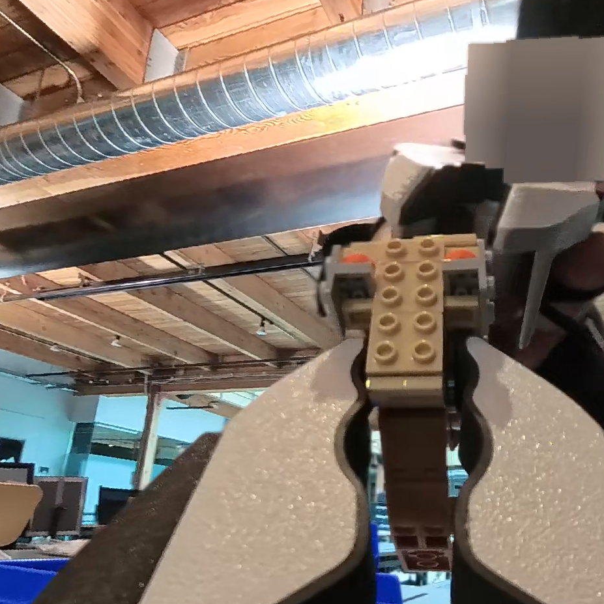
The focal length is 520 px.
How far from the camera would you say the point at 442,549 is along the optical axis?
127mm

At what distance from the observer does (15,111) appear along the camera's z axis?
4043 mm

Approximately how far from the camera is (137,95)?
9.047ft

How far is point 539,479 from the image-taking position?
0.243ft

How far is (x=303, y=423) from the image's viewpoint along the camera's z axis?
3.75 inches

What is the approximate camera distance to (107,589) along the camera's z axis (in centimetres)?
6.9

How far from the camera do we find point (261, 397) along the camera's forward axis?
0.10 m
